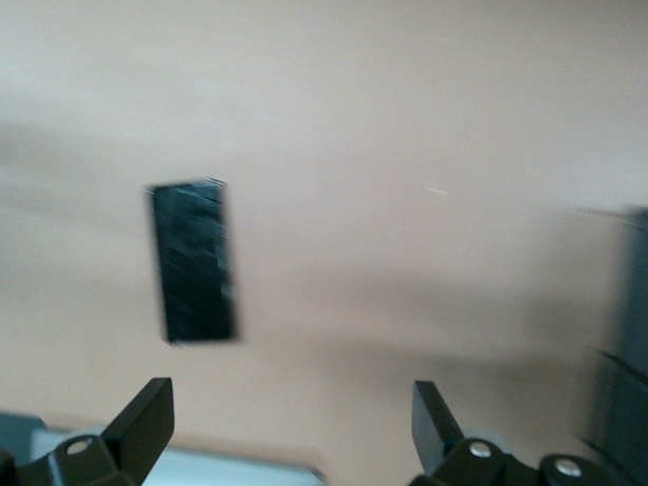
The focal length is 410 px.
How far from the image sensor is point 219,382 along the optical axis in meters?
0.41

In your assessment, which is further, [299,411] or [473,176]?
[299,411]

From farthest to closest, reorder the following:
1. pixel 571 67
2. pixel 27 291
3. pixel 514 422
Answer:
1. pixel 27 291
2. pixel 514 422
3. pixel 571 67

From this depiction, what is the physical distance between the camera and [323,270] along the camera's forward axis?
0.39 meters

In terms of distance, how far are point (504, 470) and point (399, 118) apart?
31.9cm

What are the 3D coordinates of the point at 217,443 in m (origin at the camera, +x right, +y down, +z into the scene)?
(-0.110, 0.206, 0.415)

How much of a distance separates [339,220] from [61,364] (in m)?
0.33

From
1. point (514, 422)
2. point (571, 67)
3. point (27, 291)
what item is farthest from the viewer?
point (27, 291)

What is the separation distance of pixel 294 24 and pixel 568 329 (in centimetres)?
37.6

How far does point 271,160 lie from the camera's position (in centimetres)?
38.2

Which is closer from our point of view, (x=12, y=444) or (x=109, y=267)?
(x=109, y=267)

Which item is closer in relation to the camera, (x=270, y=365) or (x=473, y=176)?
(x=473, y=176)

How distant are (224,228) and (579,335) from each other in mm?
346

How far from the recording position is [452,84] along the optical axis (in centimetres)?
36.1

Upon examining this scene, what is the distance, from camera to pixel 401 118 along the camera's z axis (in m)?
0.37

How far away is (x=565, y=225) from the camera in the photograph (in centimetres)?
36.4

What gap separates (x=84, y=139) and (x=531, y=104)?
0.42 m

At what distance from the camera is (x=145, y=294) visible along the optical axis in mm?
406

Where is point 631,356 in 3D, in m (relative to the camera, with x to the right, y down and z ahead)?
(0.263, 0.097, 0.345)

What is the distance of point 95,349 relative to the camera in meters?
0.42

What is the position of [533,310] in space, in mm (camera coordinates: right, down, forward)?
(194, 63, 374)

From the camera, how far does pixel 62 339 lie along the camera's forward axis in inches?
16.47

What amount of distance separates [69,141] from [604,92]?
49.7 cm
